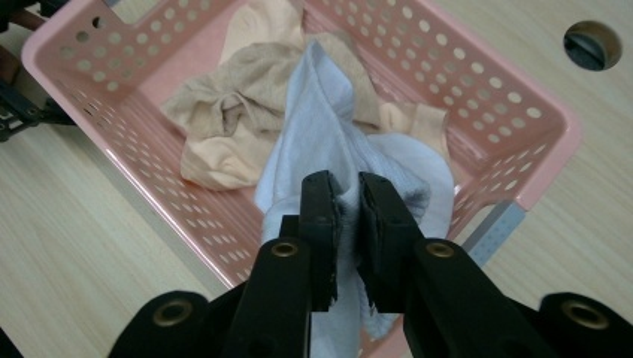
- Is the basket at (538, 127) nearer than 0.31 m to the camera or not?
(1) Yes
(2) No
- 1
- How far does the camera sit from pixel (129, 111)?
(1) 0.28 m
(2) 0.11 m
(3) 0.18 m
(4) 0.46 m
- 1
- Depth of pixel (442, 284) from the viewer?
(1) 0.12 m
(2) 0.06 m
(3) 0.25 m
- 2
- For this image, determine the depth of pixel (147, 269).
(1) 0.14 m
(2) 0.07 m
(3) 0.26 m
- 3
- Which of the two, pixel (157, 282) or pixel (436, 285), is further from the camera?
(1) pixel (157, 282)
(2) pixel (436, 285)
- 1
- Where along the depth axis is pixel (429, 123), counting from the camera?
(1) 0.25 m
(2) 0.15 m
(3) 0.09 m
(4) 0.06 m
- 1
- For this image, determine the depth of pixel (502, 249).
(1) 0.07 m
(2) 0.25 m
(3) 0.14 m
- 2
